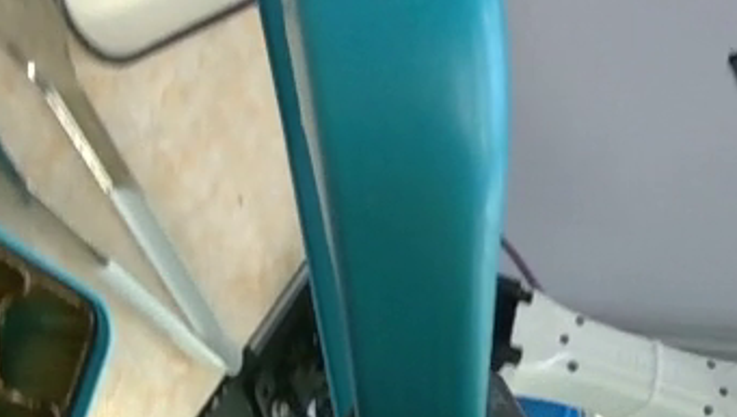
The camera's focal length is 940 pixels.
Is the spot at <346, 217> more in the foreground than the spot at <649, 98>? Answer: Yes
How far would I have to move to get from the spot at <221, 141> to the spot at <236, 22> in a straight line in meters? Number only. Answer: 0.075
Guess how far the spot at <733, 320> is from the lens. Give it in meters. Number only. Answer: 0.942
